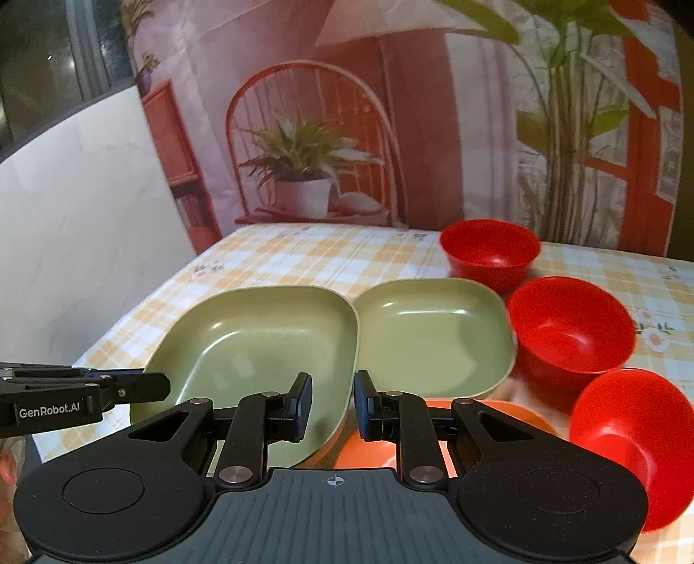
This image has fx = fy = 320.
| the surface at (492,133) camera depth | 41.6 centimetres. |
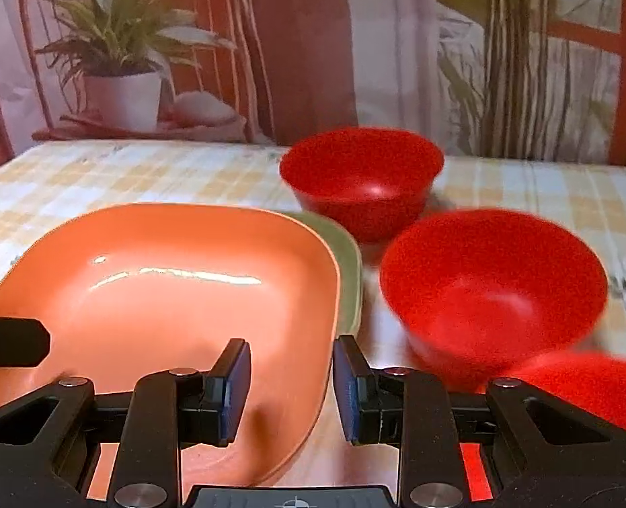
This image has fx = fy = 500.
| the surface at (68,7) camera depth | 59.6 centimetres. |
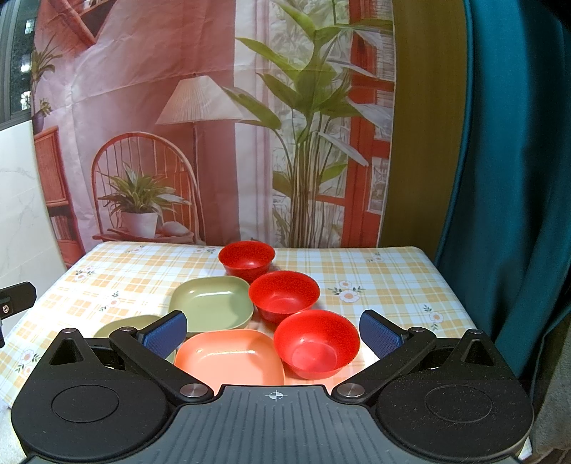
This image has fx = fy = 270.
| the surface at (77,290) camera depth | 51.0 centimetres. |
